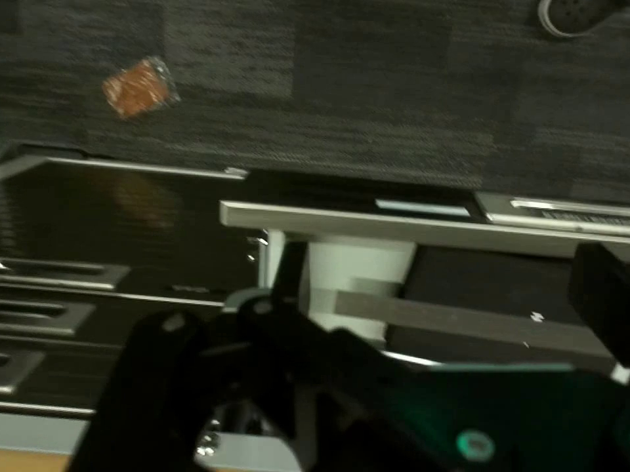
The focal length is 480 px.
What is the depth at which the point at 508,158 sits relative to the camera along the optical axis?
4.041 feet

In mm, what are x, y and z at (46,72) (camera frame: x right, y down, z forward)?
(-696, -427, 1321)

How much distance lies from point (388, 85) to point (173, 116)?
572mm

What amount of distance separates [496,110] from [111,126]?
3.344 feet

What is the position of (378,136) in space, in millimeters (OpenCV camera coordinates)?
(168, -264, 1258)

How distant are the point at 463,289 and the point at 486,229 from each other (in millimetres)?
73

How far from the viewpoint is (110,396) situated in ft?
0.288

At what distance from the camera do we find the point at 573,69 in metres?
1.133

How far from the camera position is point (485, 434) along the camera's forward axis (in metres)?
0.067

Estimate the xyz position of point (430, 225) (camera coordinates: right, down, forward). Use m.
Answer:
(0.091, -0.009, 0.375)

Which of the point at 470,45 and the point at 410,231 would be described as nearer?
the point at 410,231

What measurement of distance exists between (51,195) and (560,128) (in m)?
1.177

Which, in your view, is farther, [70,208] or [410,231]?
[70,208]

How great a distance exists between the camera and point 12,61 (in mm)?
1324

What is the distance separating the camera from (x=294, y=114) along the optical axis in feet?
4.158

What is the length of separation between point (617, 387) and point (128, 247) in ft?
2.571

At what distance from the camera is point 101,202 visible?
3.181ft

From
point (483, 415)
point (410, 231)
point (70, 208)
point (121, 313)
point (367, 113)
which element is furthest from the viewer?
point (367, 113)

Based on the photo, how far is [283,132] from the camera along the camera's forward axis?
1.289 m

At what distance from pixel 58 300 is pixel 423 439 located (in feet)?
2.145

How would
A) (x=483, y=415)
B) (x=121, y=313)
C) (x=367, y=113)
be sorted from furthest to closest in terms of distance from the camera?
1. (x=367, y=113)
2. (x=121, y=313)
3. (x=483, y=415)

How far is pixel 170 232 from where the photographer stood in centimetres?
84.6

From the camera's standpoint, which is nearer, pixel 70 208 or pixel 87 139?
pixel 70 208
